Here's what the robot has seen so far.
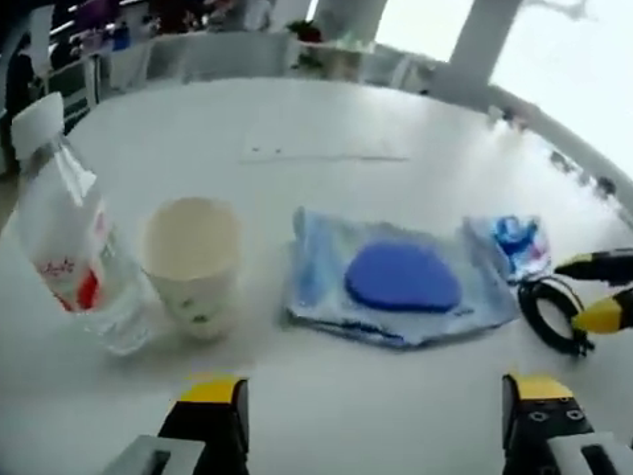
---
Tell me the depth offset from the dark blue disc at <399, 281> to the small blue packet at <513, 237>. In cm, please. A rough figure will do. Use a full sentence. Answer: The front-to-back separation from the dark blue disc at <399, 281> back to the small blue packet at <513, 237> is 6 centimeters.
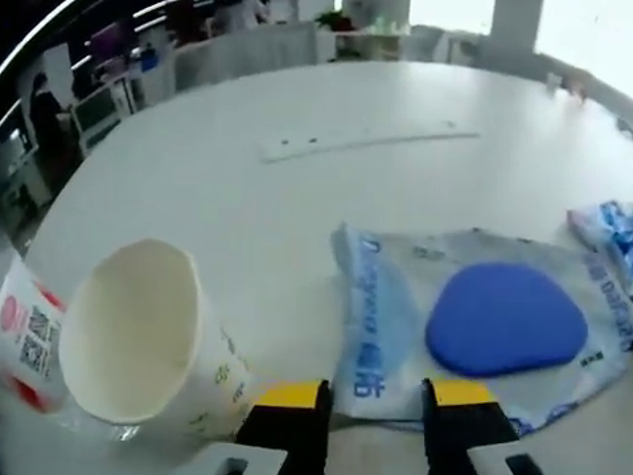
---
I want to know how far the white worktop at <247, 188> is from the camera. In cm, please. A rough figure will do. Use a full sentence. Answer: The scene depth at the white worktop at <247, 188> is 26 centimeters.
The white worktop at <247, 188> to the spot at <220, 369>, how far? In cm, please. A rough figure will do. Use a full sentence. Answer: Measured point to point, the white worktop at <247, 188> and the spot at <220, 369> are 20 centimeters apart.
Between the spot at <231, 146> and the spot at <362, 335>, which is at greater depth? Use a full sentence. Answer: Between the spot at <231, 146> and the spot at <362, 335>, the object deeper in the scene is the spot at <231, 146>.
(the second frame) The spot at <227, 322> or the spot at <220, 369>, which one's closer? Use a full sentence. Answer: Looking at the spot at <220, 369> and the spot at <227, 322>, the camera sits closer to the spot at <220, 369>.
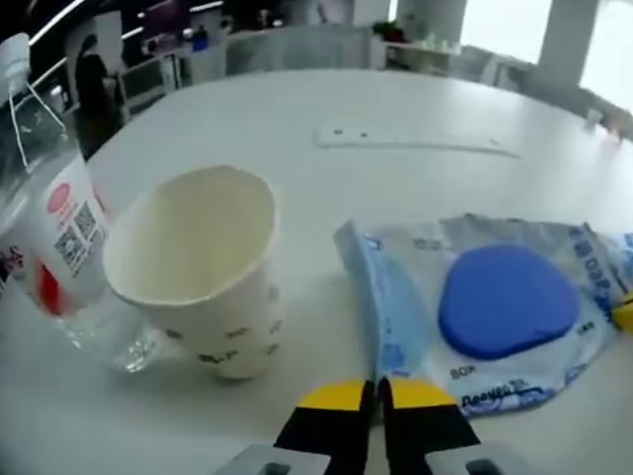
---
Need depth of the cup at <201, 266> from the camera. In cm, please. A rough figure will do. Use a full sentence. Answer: The cup at <201, 266> lies at roughly 13 centimeters from the camera.
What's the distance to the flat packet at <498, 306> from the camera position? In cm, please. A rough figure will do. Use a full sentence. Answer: From where the picture was taken, the flat packet at <498, 306> is about 13 centimeters away.
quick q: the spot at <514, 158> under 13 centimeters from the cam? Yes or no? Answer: no
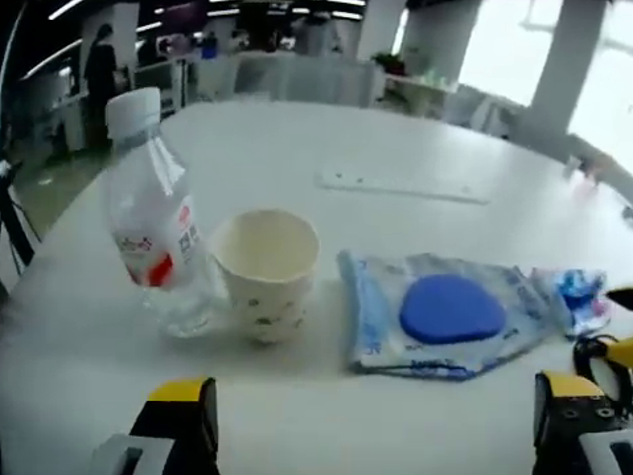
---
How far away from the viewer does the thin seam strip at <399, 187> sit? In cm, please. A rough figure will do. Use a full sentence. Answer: By my estimate, the thin seam strip at <399, 187> is 43 centimeters from the camera.
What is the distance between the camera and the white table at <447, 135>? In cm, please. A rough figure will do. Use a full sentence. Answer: The distance from the camera to the white table at <447, 135> is 77 centimeters.
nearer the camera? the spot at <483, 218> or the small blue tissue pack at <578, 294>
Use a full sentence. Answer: Between the spot at <483, 218> and the small blue tissue pack at <578, 294>, the one closer to the camera is the small blue tissue pack at <578, 294>.
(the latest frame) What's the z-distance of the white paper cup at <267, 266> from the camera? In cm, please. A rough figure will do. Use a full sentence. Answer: The depth of the white paper cup at <267, 266> is 20 centimeters.
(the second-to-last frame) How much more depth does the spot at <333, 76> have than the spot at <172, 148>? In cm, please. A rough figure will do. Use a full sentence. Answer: Compared with the spot at <172, 148>, the spot at <333, 76> is farther from the lens by 31 centimeters.
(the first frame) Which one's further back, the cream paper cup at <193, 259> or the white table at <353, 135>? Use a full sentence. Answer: Between the cream paper cup at <193, 259> and the white table at <353, 135>, the object deeper in the scene is the white table.
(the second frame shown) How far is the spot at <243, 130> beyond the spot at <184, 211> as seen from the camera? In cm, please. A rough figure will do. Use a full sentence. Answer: Subtracting the depth of the spot at <184, 211> from that of the spot at <243, 130> gives 13 centimeters.
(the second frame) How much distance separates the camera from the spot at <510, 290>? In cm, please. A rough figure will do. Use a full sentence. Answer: The distance from the camera to the spot at <510, 290> is 14 centimeters.
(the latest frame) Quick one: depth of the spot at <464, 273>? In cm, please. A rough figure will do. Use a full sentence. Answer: The depth of the spot at <464, 273> is 26 centimeters.
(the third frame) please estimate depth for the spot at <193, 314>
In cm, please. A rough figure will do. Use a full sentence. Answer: From where the picture was taken, the spot at <193, 314> is about 7 centimeters away.
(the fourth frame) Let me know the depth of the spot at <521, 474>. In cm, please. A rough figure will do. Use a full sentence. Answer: The distance between the lens and the spot at <521, 474> is 11 centimeters.
